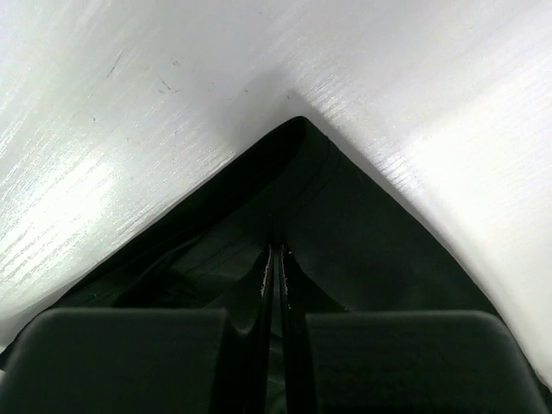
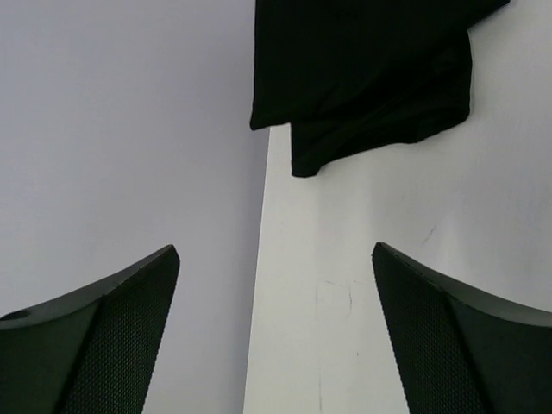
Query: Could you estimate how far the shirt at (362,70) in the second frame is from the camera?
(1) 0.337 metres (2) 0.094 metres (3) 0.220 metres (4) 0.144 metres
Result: 3
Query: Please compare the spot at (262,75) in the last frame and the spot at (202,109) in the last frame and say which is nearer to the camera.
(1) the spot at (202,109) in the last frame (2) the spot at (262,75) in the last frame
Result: 2
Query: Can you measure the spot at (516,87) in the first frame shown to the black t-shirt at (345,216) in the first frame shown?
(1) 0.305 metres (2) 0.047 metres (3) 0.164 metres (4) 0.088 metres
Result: 4
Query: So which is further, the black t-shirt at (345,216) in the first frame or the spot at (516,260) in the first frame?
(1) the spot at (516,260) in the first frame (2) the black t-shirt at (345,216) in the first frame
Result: 1
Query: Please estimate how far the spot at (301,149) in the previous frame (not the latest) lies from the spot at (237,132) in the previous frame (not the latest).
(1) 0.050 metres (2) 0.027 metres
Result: 2
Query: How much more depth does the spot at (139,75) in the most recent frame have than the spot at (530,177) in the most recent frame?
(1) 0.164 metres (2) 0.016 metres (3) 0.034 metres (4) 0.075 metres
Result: 1
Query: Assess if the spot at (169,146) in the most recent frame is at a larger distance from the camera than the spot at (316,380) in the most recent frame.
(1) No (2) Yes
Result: 2
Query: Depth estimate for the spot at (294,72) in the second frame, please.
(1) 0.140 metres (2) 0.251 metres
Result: 2
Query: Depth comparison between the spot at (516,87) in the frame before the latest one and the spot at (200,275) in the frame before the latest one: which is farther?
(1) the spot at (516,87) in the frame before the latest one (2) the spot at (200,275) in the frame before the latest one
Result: 2
